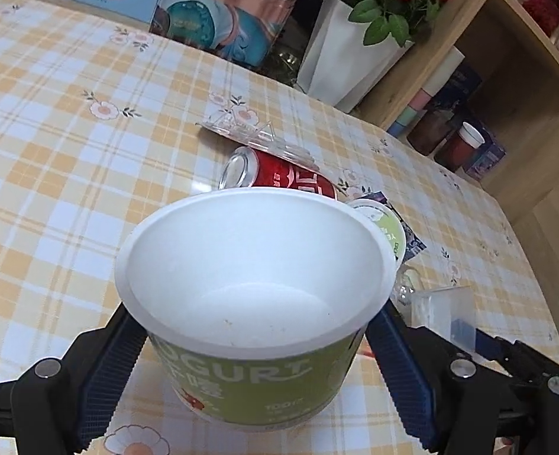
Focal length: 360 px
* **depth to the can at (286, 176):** 33 centimeters.
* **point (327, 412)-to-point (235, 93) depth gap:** 21 centimeters.
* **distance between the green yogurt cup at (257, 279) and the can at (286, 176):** 19 centimeters.
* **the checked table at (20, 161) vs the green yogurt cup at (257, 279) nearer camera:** The green yogurt cup.
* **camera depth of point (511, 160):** 78 centimeters.
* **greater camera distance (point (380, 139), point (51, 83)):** Point (380, 139).
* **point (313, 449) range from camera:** 23 centimeters.
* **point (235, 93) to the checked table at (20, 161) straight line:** 30 centimeters.
